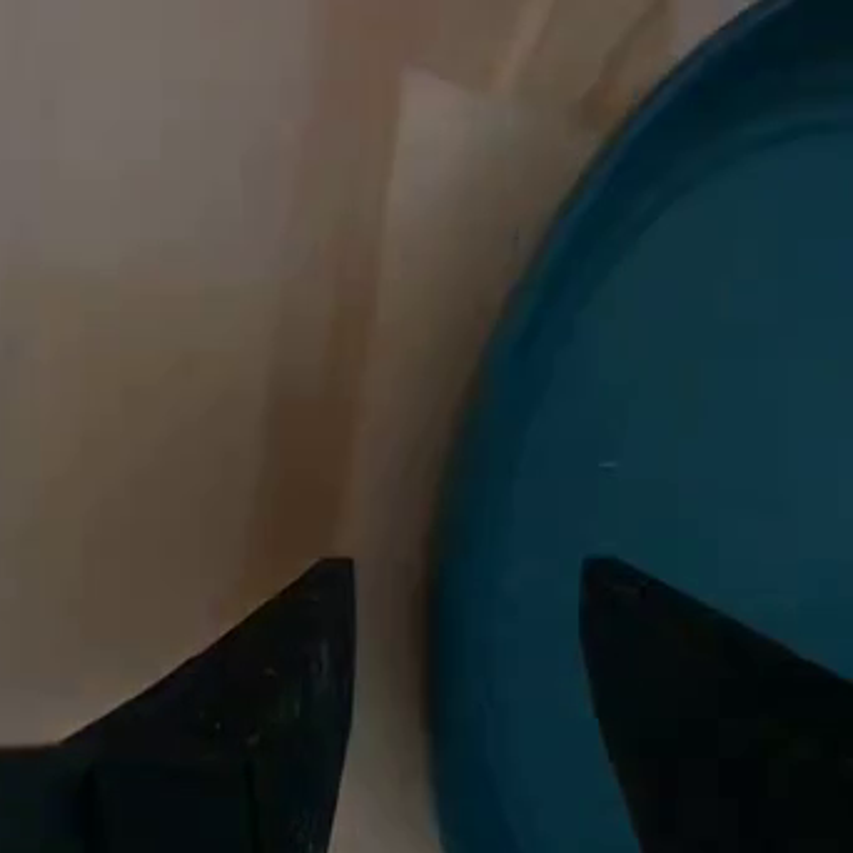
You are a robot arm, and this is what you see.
Query: If I'm the end effector, what's the offset to the light blue plate seen at <839, 397> from my fingertips? Answer in centimetres. A rough figure will do.
Result: right: 7 cm, then up: 1 cm, then forward: 5 cm
